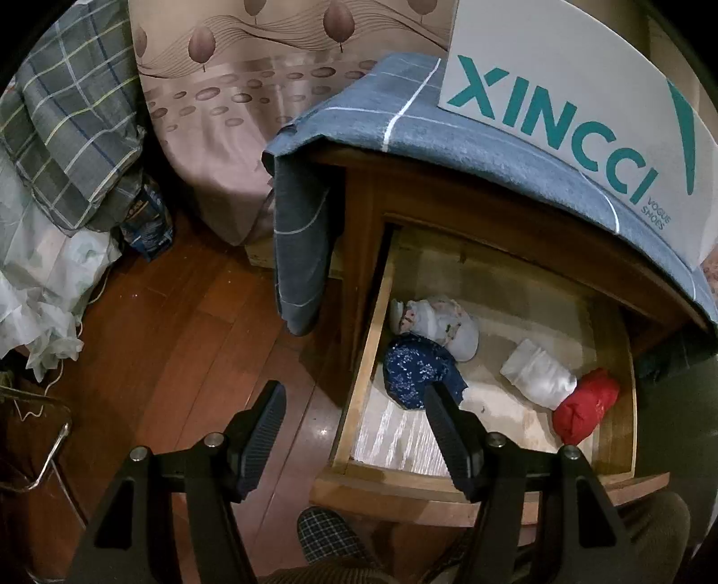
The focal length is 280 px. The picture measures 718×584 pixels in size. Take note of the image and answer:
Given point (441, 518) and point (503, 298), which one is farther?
point (503, 298)

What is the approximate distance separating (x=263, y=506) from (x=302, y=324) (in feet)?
1.197

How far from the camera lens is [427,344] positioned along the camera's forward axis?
24.9cm

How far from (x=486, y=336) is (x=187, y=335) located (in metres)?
0.603

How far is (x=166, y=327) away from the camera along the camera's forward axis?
0.560 metres

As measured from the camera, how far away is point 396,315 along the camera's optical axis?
275mm

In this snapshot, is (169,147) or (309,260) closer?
(309,260)

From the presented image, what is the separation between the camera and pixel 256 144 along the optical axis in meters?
0.439

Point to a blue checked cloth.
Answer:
(494, 135)

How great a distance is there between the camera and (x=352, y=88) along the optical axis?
0.482 feet

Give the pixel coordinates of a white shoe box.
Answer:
[584,90]

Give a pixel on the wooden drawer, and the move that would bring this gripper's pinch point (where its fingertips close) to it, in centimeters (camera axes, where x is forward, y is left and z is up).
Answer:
[369, 360], offset (8.6, -1.2, -0.6)

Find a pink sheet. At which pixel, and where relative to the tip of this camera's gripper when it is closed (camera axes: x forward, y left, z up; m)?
(234, 135), offset (0.294, 0.235, 0.374)

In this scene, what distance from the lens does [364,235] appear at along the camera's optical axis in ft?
0.721

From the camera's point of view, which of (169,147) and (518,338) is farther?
(169,147)

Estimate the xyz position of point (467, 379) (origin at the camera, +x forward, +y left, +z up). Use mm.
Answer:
(279, -125, -78)

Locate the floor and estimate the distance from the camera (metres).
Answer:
[180, 337], 0.551 metres

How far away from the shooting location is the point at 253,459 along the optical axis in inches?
2.84

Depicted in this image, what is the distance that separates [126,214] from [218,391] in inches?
20.16

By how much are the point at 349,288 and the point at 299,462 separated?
35.9 cm

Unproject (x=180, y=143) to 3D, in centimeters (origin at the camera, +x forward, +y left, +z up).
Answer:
(40.9, 35.8, 34.0)

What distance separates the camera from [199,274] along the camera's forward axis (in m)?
0.641
